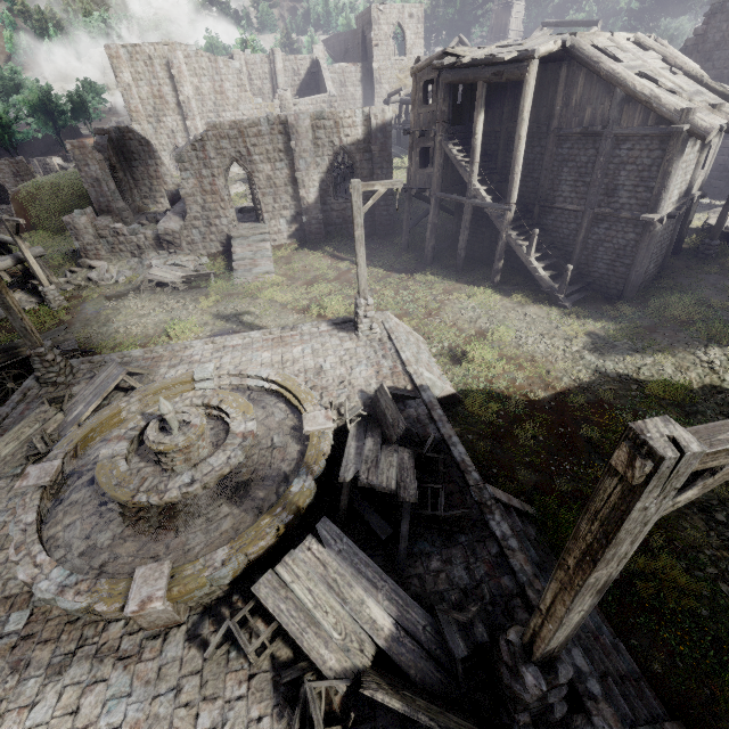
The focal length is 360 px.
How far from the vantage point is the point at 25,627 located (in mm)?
5914

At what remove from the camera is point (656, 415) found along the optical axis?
10.8m

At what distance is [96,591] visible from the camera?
5582 mm

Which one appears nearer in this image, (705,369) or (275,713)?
(275,713)

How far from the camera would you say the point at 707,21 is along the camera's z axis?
20.7 metres

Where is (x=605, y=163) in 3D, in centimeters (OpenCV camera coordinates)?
(985, -822, 1491)

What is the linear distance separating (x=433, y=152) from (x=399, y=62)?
3150cm

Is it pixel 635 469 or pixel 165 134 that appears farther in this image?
pixel 165 134

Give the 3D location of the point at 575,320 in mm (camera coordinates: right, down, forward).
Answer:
(8994, -1867, 15516)

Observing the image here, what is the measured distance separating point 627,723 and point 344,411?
6.50 m

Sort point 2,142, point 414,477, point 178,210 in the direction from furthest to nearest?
point 2,142 → point 178,210 → point 414,477

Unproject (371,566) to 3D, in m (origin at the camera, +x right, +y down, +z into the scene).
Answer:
(0.11, 3.12, 5.62)

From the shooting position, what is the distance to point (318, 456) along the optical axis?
7.45 metres

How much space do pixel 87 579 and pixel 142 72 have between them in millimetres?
44486

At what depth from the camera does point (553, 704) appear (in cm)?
449

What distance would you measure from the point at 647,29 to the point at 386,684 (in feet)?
273

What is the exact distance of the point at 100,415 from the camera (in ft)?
29.3

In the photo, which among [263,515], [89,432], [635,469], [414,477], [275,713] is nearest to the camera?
[635,469]

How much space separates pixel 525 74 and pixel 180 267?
823 inches

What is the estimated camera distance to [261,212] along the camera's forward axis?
79.5 feet

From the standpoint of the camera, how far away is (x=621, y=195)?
1493cm

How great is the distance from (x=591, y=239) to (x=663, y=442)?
1764 cm

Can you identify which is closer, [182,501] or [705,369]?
[182,501]
